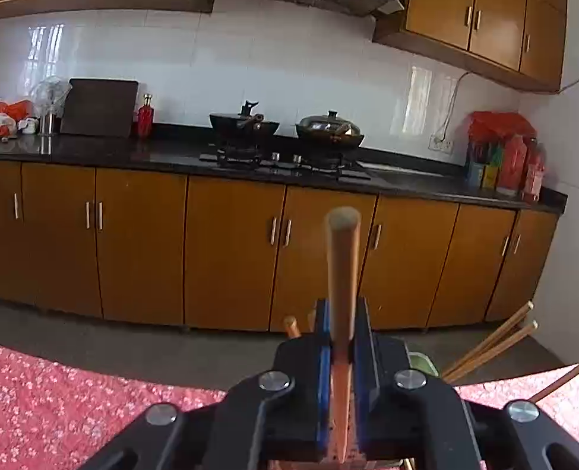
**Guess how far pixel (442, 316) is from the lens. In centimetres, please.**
Somewhere near 178.2cm.

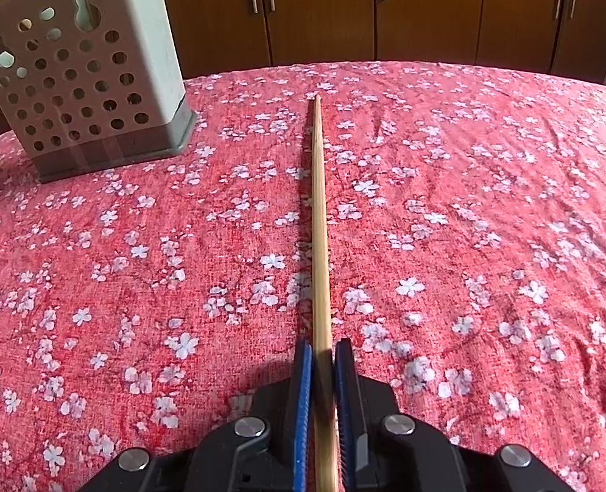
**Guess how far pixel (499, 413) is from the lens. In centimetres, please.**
Somewhere near 10.8cm.

